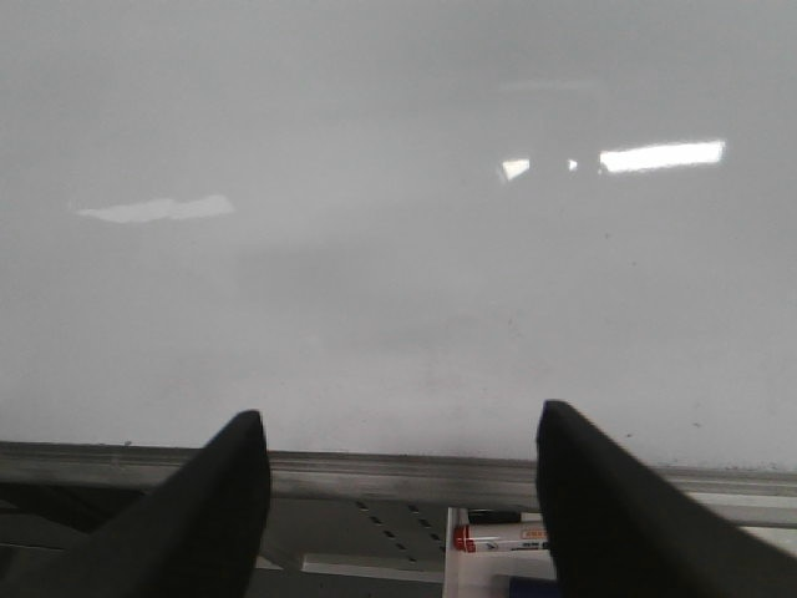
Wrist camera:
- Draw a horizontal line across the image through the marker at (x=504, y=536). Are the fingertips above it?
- Yes.
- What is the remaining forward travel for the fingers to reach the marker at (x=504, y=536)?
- Roughly 18.6 centimetres.
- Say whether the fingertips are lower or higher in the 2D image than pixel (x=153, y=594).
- Higher.
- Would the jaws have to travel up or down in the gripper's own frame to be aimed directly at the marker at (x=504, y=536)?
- Down.
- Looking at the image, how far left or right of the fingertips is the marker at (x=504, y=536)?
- 6.2 centimetres to the right.
